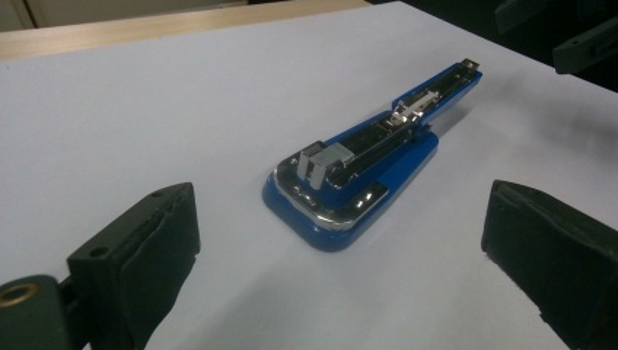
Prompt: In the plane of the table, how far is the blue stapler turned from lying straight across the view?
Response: Roughly 44°

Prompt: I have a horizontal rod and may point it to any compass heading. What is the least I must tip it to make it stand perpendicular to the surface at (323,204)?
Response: Roughly 79°

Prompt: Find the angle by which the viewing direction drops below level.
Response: Roughly 45°

